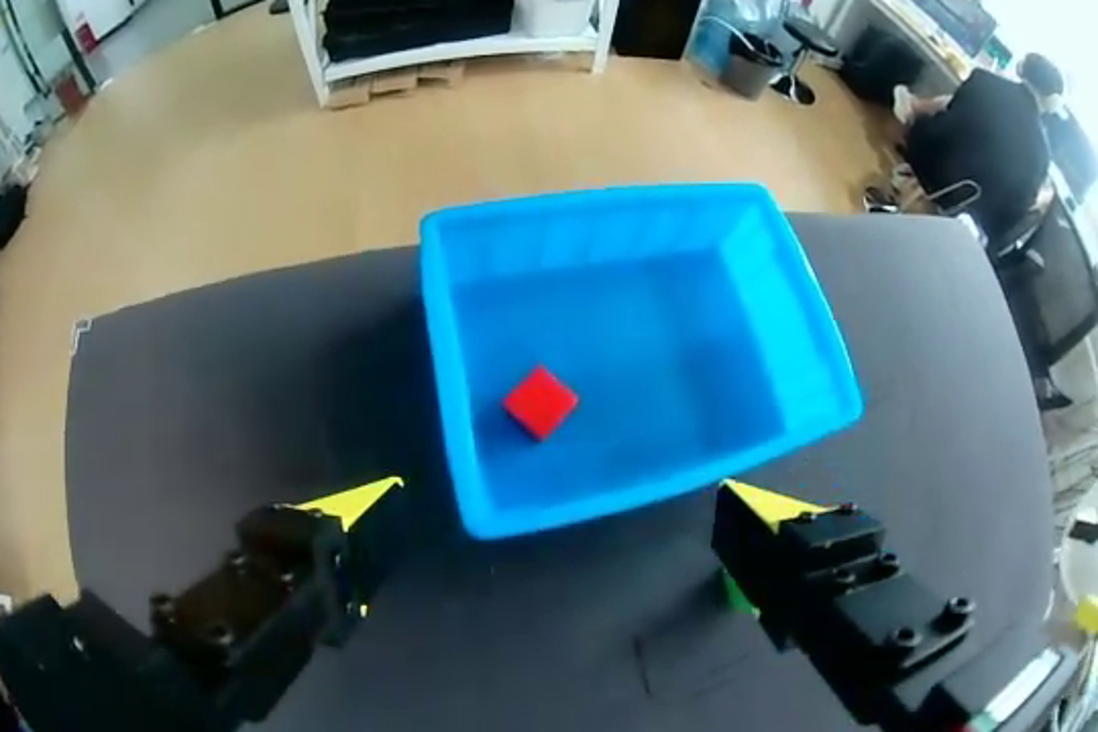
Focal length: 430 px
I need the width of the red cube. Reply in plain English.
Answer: Looks like 3.2cm.
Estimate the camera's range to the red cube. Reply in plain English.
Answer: Its depth is about 22.3cm.
